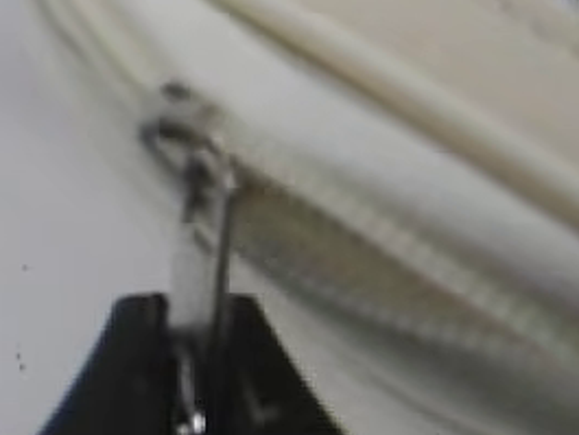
**I want to know how far the surface at (71,307) is from the surface at (103,414). In centimetres, please. A rough figure will do.**
16 centimeters

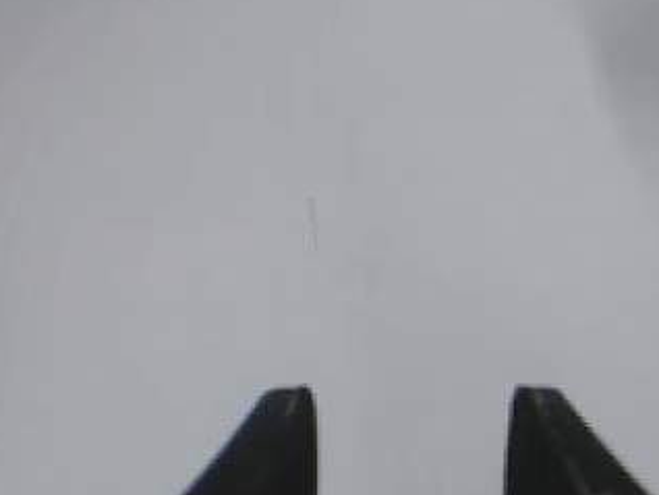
**I want to know how far the surface at (303,319) is from the surface at (510,371). In centimetres, please. A rough figure will do.**
9 centimeters

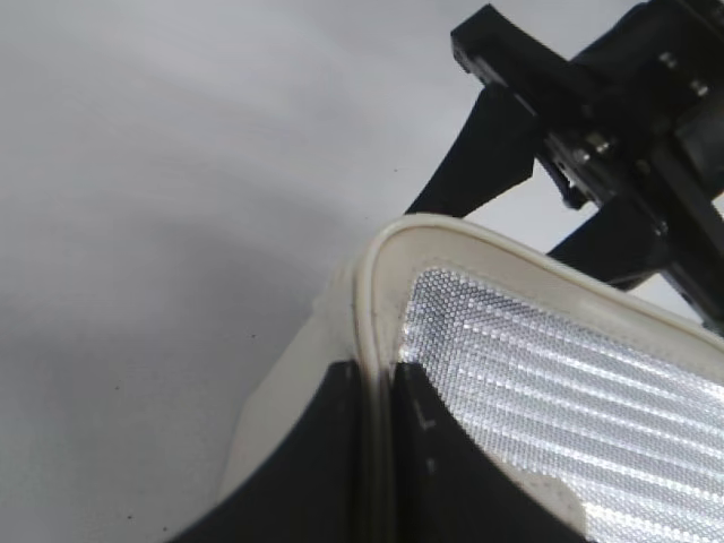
**I want to know how far the surface at (62,355) is from the surface at (15,214). In centimetres, please. A rough figure will do.**
7 centimeters

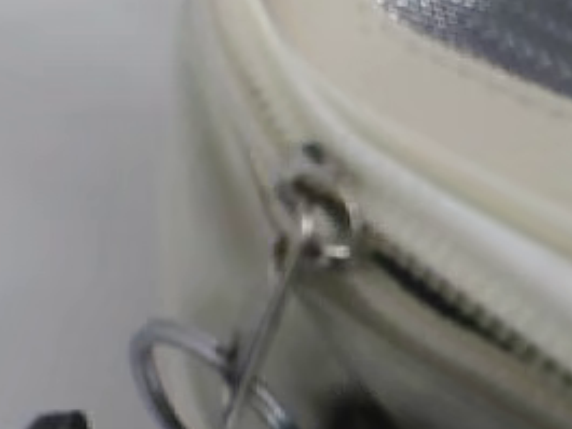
**I want to know how far the zipper at (527,313) is from the slider at (311,227). In centimetres, please. A rough figure will do.**
2 centimeters

